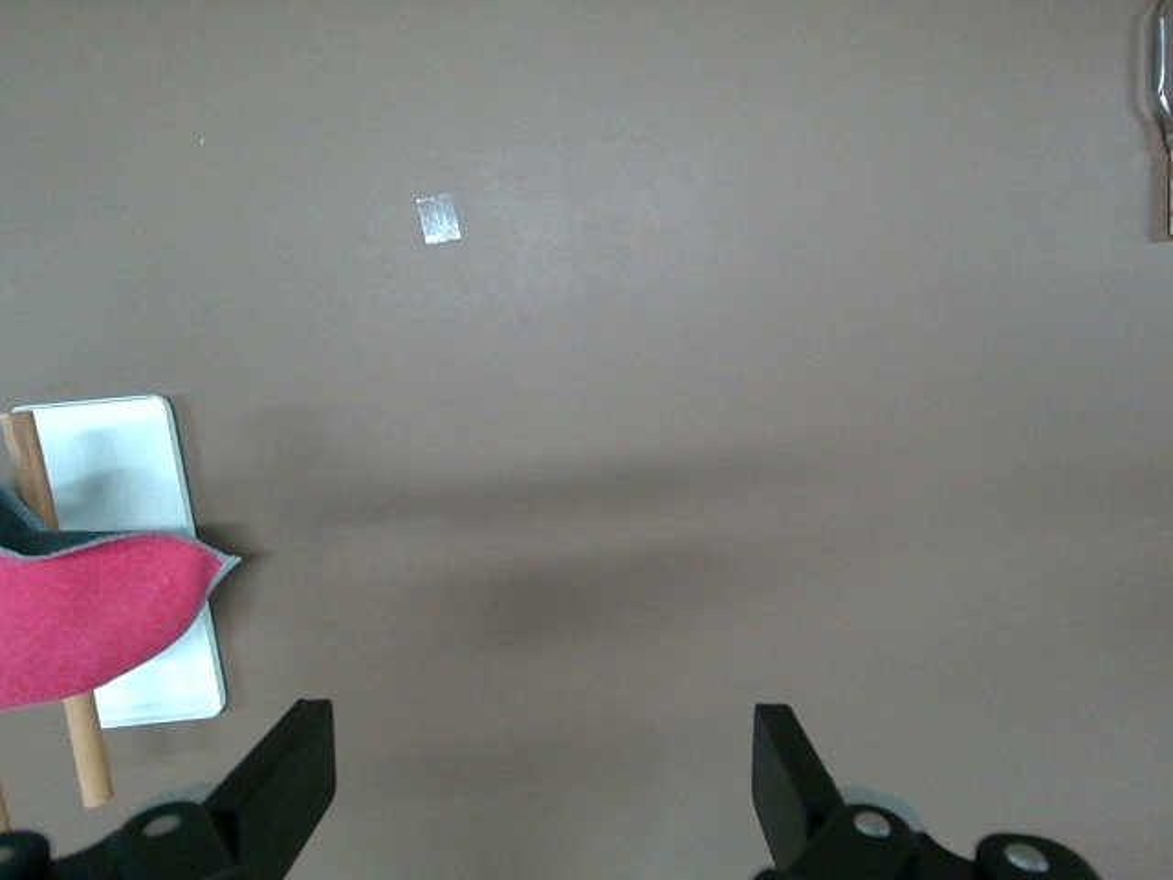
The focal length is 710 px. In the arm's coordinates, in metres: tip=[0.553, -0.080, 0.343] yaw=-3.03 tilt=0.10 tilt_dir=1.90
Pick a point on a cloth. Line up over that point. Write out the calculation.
Cloth: at (92, 613)
Spot straight below the gripper: (567, 445)
Error right in the picture: about -0.280 m
Error up in the picture: about -0.075 m
Picture right, in the arm's axes = (cos(yaw), sin(yaw)) = (cos(-3.03), sin(-3.03)) = (-0.994, -0.111)
Picture up, in the arm's axes = (-sin(yaw), cos(yaw)) = (0.111, -0.994)
Move = error right * picture right + error up * picture up = -0.280 * (-0.994, -0.111) + (-0.075) * (0.111, -0.994) = (0.270, 0.106) m
New position = tip + move = (0.553, -0.080) + (0.270, 0.106) = (0.823, 0.026) m
Distance to move = sqrt(0.270^2 + 0.106^2) = 0.290 m
Lined up before the move (within 0.02 m)? 0.290 >= 0.02, so no
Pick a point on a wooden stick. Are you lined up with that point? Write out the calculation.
Wooden stick: at (85, 772)
Spot straight below the gripper: (567, 445)
Error right in the picture: about -0.292 m
Error up in the picture: about -0.173 m
Picture right, in the arm's axes = (cos(yaw), sin(yaw)) = (cos(-3.03), sin(-3.03)) = (-0.994, -0.111)
Picture up, in the arm's axes = (-sin(yaw), cos(yaw)) = (0.111, -0.994)
Move = error right * picture right + error up * picture up = -0.292 * (-0.994, -0.111) + (-0.173) * (0.111, -0.994) = (0.271, 0.204) m
New position = tip + move = (0.553, -0.080) + (0.271, 0.204) = (0.824, 0.124) m
Distance to move = sqrt(0.271^2 + 0.204^2) = 0.339 m
Lined up (within 0.02 m)? 0.339 >= 0.02, so no
